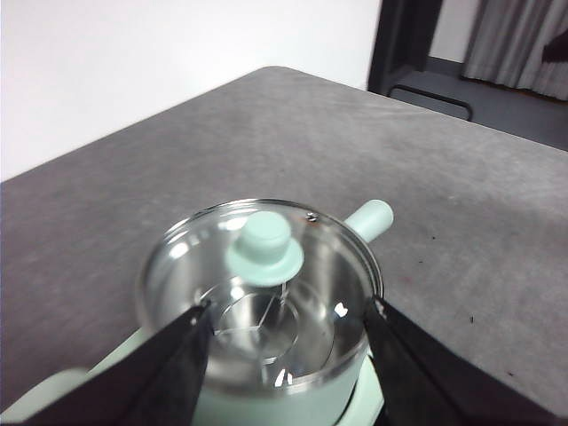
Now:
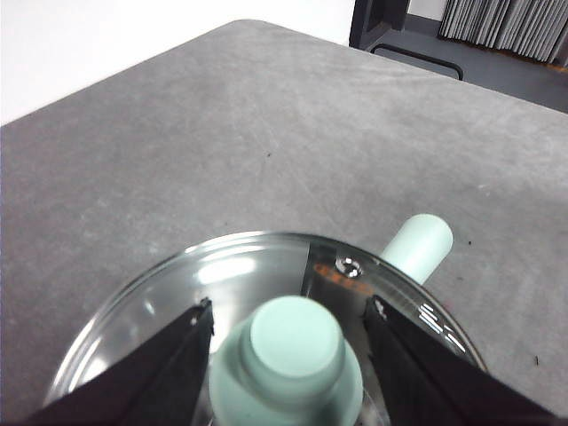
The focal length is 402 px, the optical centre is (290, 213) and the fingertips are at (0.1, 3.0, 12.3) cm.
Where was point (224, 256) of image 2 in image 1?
[240, 213]
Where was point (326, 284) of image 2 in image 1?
[298, 227]
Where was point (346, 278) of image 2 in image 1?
[308, 222]
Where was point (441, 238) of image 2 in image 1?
[384, 216]
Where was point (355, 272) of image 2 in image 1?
[313, 219]
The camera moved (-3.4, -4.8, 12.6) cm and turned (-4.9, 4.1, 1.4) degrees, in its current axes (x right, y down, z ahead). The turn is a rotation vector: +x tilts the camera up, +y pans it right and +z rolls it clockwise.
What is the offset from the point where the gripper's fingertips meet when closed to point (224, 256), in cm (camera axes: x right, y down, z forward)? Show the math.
Match in image 1: (240, 213)
Lens distortion: small
With the camera's turn undone = (240, 213) rotated by (4.9, -4.1, -1.4) degrees = (210, 180)
Disparity in y = 180 - 256 = -76 px
Pixels from centre = 180 - 213 = -33 px
Depth = (focal length * move down - pixels from centre * move ahead) / disparity = (402 * (-4.8) - (-33) * 12.6) / (-76) = (-1929.6 - (-415.8)) / (-76) = -1513.8 / (-76) = 19.9 cm
Right of the camera = (x - centre x) * depth / focal length = (224 - 290) * 19.9 / 402 = -3.3 cm
Down from the camera = (y - centre y) * depth / focal length = (256 - 213) * 19.9 / 402 = 2.1 cm
Offset = (right, down, depth) - fingertips = (-3.3, 2.1, 19.9) - (0.1, 3.0, 12.3) = (-3.4, -0.9, 7.6) cm
Between the fingers? no
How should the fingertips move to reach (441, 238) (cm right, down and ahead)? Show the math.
Match in image 1: (384, 216)
Lens distortion: small
With the camera's turn undone = (384, 216) rotated by (4.9, -4.1, -1.4) degrees = (354, 180)
Disparity in x = 354 - 441 = -87 px
Pixels from centre = 354 - 290 = 64 px
Depth = (focal length * move right - pixels from centre * move ahead) / disparity = (402 * (-3.4) - 64 * 12.6) / (-87) = (-1366.8 - 806.4) / (-87) = -2173.2 / (-87) = 25.0 cm
Right of the camera = (x - centre x) * depth / focal length = (441 - 290) * 25.0 / 402 = 9.4 cm
Down from the camera = (y - centre y) * depth / focal length = (238 - 213) * 25.0 / 402 = 1.6 cm
Offset = (right, down, depth) - fingertips = (9.4, 1.6, 25.0) - (0.1, 3.0, 12.3) = (9.3, -1.4, 12.7) cm
Between the fingers? no
